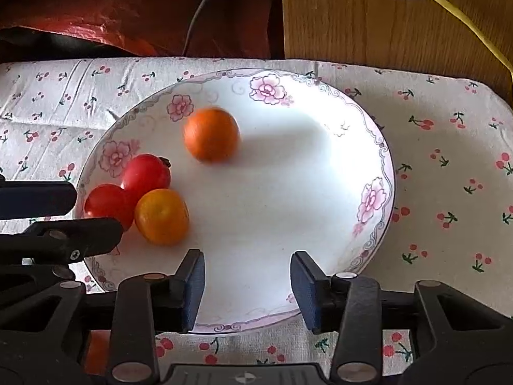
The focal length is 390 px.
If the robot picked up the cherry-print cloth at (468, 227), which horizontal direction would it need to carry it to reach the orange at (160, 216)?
Left.
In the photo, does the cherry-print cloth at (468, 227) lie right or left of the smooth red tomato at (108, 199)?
Right.
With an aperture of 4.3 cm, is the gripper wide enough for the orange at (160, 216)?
Yep.
